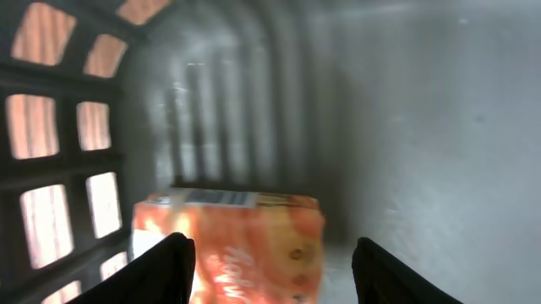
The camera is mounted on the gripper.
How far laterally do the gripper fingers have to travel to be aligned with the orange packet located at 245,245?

left 0.9 centimeters

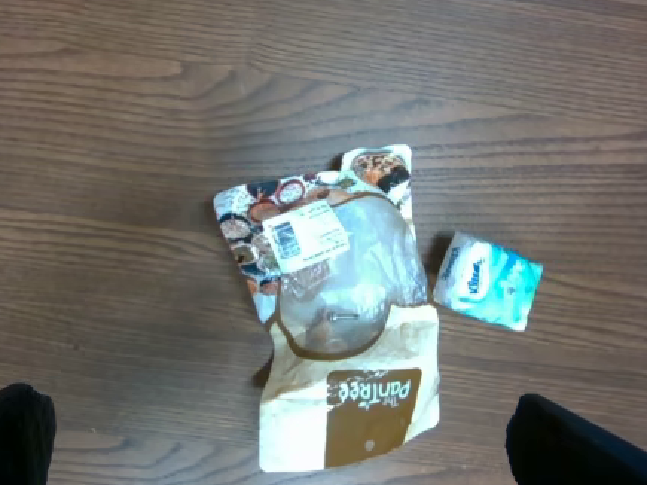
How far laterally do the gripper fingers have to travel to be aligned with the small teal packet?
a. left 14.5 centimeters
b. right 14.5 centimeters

b.

